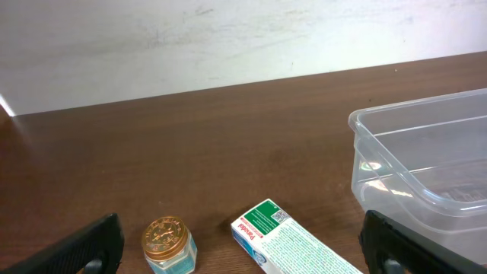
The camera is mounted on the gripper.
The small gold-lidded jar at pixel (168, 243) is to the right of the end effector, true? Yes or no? No
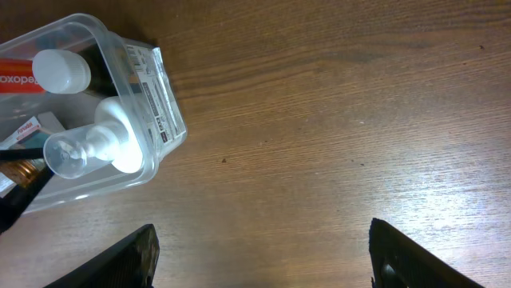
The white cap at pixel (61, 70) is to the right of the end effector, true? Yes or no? No
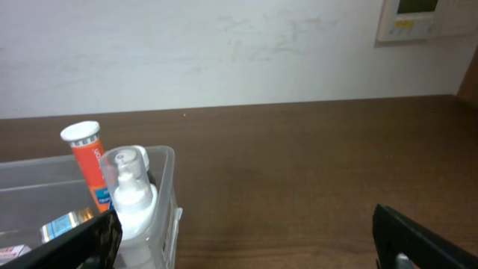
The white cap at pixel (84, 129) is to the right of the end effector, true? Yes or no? No
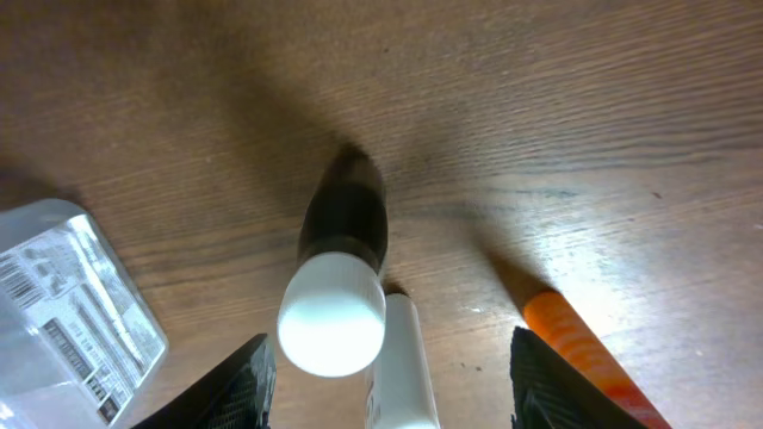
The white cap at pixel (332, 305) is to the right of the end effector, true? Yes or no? No
